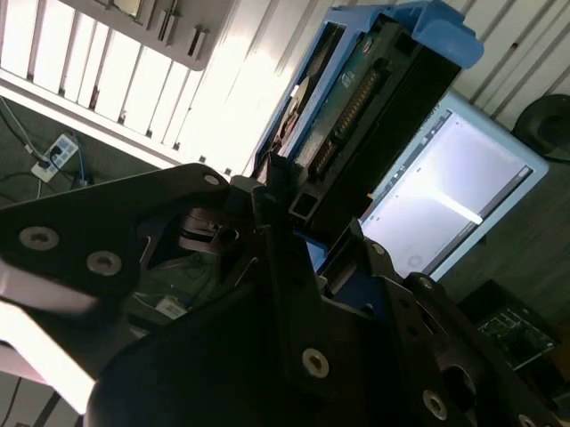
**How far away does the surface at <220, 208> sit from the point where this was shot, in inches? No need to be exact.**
It's 4 inches away.

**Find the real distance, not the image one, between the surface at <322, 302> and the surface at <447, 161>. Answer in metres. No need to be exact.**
Estimated: 0.44 metres.

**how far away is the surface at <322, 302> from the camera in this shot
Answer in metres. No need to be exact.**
0.08 metres or so.

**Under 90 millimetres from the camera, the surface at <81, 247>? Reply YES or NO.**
YES.

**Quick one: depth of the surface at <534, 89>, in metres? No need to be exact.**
The camera is 0.45 metres from the surface at <534, 89>.

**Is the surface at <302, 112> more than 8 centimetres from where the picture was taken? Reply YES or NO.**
YES.

